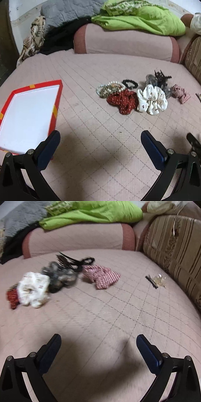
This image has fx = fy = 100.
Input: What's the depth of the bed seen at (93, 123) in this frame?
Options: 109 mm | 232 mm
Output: 232 mm
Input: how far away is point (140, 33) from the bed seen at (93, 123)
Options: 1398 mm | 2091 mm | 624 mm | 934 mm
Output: 624 mm
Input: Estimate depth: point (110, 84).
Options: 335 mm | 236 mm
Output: 335 mm
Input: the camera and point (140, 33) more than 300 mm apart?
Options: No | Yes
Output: Yes
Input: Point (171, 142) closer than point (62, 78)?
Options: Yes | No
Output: Yes
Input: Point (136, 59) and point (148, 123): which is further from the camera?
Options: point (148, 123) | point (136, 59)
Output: point (136, 59)
